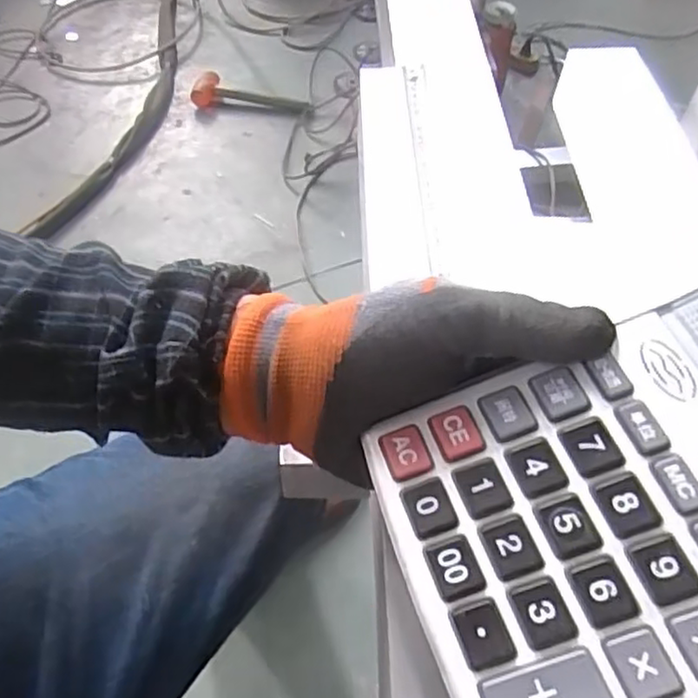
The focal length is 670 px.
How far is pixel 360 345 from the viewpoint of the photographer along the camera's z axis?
0.26 metres

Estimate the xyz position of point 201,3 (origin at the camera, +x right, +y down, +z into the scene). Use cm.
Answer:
(-39.1, -92.1, 166.7)

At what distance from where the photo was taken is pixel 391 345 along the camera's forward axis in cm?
25.9

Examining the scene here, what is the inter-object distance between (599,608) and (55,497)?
350 millimetres

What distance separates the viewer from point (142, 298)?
295mm

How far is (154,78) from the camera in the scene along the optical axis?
1533mm

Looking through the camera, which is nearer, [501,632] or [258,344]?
[501,632]

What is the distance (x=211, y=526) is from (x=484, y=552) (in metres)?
0.25

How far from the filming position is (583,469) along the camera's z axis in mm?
256

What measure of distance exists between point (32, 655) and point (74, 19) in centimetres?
174.3

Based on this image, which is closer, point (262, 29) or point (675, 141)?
point (675, 141)

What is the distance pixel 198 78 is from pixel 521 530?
152.6 centimetres

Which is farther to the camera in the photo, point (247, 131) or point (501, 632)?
point (247, 131)

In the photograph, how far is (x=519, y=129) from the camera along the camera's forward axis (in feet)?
5.55

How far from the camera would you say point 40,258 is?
316 millimetres

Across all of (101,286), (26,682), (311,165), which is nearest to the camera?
(101,286)

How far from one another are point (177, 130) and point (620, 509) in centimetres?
142.1

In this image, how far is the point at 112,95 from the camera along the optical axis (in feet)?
5.08

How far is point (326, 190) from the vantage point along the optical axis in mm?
1378

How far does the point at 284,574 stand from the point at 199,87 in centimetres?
113.4

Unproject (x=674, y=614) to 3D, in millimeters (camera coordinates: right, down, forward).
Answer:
(100, 82, 234)

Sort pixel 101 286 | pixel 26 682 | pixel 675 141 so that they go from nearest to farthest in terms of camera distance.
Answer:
pixel 101 286, pixel 26 682, pixel 675 141

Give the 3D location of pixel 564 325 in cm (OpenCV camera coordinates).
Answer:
(8.0, -1.0, 26.5)
